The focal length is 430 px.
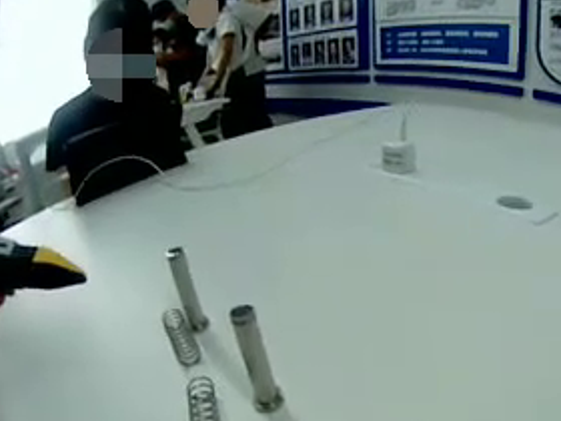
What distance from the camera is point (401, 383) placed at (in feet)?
0.650

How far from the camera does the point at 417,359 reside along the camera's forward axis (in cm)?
21.2

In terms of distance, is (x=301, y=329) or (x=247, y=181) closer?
(x=301, y=329)

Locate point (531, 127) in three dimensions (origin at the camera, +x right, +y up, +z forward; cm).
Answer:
(54.5, 22.0, 83.0)

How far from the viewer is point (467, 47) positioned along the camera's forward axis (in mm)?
2248

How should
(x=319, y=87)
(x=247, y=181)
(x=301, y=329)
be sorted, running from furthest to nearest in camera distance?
1. (x=319, y=87)
2. (x=247, y=181)
3. (x=301, y=329)

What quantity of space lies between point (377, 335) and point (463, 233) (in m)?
0.165

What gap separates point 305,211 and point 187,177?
1.006ft

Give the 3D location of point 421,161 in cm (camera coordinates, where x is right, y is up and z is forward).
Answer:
(19.9, 7.6, 58.9)

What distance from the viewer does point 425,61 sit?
255.6 centimetres

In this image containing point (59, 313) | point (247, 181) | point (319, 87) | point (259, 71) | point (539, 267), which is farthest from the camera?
point (319, 87)

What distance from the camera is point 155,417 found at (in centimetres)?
20.8

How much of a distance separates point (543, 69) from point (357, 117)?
1521 mm

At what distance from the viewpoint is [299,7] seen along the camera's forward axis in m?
3.559

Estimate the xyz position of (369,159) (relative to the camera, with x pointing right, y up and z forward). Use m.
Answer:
(0.129, 0.078, 0.620)

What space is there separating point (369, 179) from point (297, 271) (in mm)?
236

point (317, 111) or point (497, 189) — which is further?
point (317, 111)

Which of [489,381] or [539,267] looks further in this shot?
[539,267]

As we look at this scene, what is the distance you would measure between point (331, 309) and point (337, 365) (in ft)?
0.182

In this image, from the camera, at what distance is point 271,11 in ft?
13.025

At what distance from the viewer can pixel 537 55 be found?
186.4 cm

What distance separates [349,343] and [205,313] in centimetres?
11.3

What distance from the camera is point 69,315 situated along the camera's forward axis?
1.117 ft
